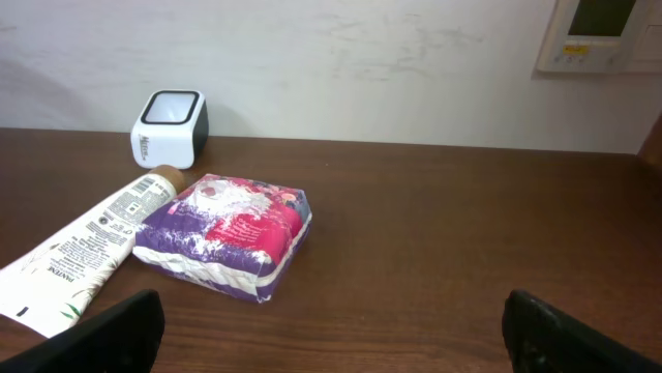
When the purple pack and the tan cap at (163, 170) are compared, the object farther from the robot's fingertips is the tan cap.
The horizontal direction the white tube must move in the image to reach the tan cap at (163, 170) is right.
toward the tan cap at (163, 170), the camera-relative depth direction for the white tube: farther
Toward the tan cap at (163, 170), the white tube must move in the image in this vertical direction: up.
